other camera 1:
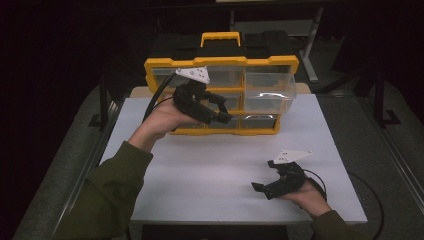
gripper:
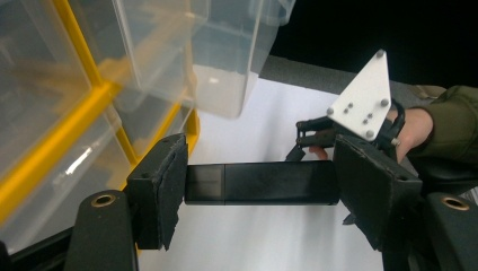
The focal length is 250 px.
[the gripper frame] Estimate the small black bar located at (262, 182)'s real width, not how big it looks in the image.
roughly 1.5 centimeters
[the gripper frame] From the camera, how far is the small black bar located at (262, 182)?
roughly 8.9 centimeters
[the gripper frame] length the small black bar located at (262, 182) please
roughly 5.4 centimeters
